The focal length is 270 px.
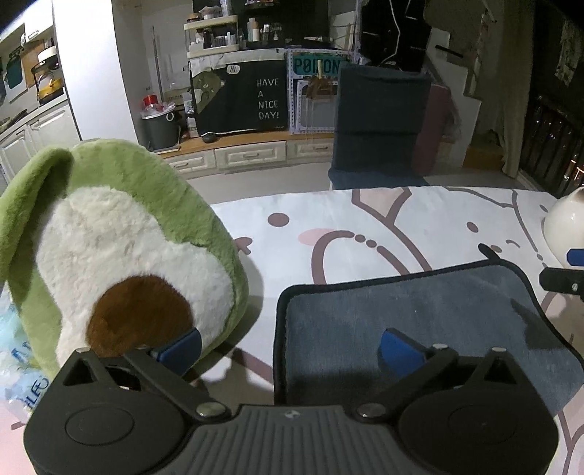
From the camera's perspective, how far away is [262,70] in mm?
1394

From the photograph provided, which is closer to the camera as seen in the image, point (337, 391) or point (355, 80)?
point (337, 391)

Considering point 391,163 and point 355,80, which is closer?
point 355,80

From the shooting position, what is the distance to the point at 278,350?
19.2 cm

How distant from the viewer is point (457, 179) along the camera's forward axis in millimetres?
1896

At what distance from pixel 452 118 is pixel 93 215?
2.407 m

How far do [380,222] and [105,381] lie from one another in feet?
1.019

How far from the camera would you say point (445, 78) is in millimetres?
1406

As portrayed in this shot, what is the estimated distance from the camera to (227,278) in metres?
0.180

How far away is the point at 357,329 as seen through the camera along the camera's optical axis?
0.211 metres

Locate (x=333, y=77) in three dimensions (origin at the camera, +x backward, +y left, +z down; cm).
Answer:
(-142.7, -26.9, -121.4)

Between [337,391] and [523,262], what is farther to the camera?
[523,262]

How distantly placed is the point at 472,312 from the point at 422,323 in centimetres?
6.1

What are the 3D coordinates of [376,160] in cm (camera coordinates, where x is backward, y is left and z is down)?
(-100.7, -34.4, -42.7)

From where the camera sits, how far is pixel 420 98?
2.672 ft

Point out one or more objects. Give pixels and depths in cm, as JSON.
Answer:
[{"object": "avocado plush", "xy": [116, 255], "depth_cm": 13.3}, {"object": "towel", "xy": [419, 311], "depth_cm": 22.3}, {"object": "cartoon-printed table cover", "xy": [365, 219], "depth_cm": 31.7}]

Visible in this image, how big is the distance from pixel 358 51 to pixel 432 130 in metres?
0.741

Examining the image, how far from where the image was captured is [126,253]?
0.136m
